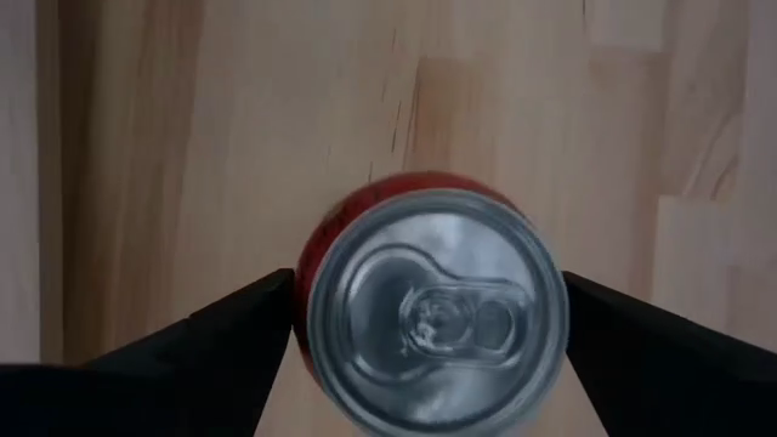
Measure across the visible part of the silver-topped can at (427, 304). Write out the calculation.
True size ≈ 5.9 cm
Endpoints: (296, 304), (567, 304)
Size in the image = 567 - 296 = 271 px
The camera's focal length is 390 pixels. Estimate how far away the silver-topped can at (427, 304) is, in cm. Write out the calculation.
Distance from the camera = focal length × true size / size in the image = 390 × 5.9 / 271 = 8.5 cm
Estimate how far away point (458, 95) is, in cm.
20.4
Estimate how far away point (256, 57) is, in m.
0.20
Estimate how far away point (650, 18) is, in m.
0.21
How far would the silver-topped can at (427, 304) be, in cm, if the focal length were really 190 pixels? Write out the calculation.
Distance from the camera = focal length × true size / size in the image = 190 × 5.9 / 271 = 4.1 cm
